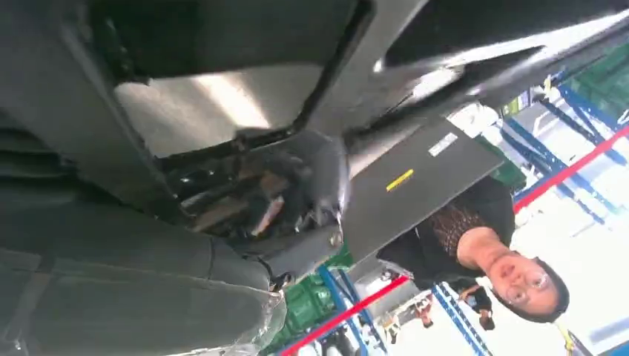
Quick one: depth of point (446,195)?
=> That's 60.9 cm.
